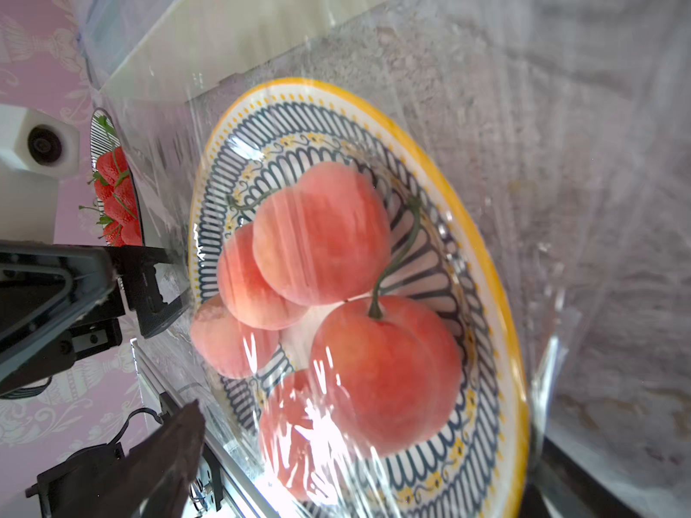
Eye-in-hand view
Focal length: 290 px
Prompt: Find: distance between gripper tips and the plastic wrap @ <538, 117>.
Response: I'd put it at 10.7 cm.

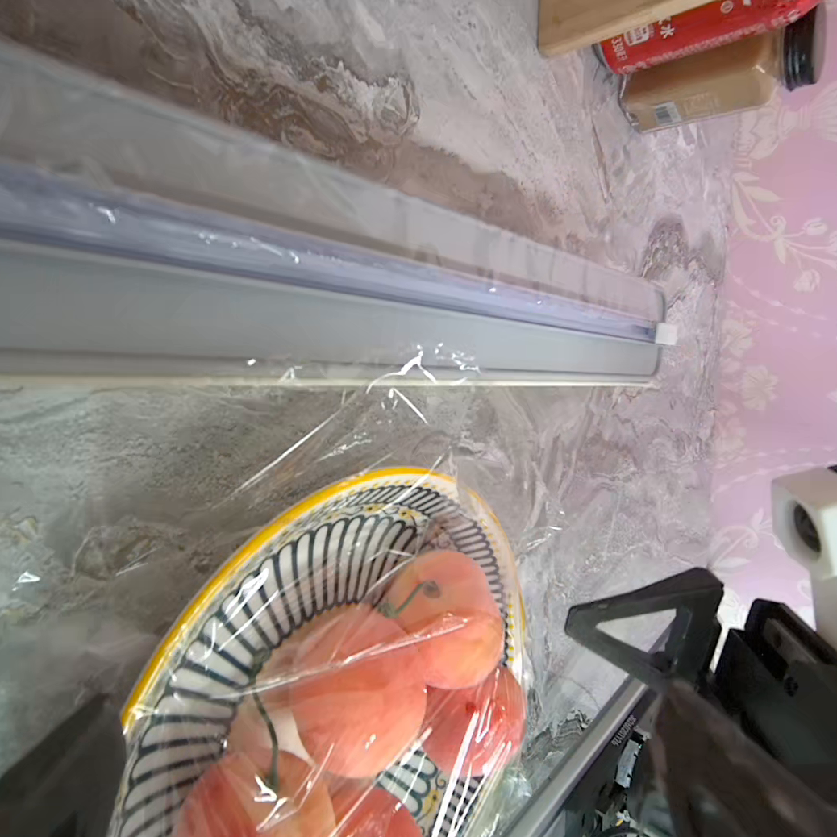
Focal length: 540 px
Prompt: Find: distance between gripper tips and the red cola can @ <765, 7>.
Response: I'd put it at 36.0 cm.

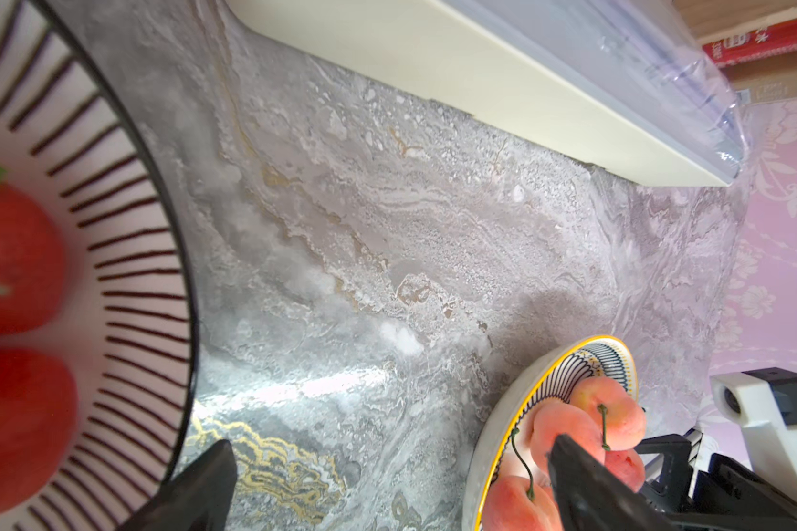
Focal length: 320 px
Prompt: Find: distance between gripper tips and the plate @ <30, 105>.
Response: I'd put it at 12.0 cm.

